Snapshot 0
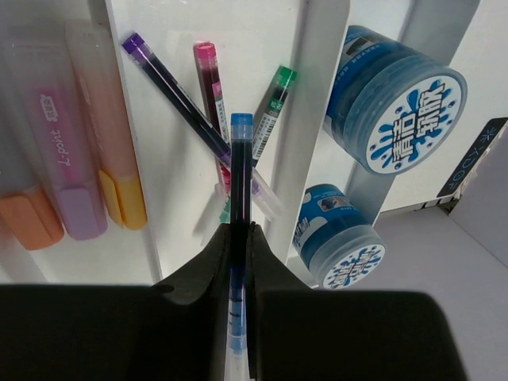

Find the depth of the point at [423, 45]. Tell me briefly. It's about 19.7cm away.
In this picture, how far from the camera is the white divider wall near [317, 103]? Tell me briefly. 17.7cm or so.
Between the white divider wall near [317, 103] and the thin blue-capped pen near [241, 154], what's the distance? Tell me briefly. I get 7.3cm.
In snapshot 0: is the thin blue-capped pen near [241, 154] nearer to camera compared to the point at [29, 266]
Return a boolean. True
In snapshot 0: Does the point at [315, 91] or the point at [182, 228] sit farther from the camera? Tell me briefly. The point at [182, 228] is further.
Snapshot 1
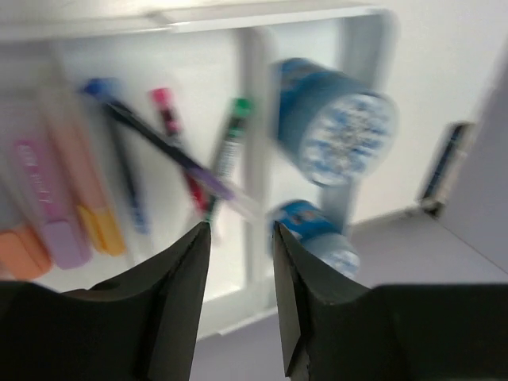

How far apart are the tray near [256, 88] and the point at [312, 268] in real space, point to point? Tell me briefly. ~14.4cm
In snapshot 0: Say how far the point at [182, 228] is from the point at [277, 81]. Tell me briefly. ~13.0cm
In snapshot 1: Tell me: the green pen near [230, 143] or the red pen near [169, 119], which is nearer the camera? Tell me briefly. It looks like the red pen is nearer.
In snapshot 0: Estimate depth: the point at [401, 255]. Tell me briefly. The camera is 39.0cm from the point at [401, 255].
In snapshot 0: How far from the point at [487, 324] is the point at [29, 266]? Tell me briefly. Around 42.7cm, point to point.
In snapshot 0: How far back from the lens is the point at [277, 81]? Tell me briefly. Roughly 18.8cm from the viewpoint.
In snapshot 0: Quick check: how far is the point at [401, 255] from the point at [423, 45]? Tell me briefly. They're about 27.0cm apart.
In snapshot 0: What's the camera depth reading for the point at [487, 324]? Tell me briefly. 33.1cm.
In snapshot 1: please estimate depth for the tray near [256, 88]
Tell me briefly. About 20.1cm.
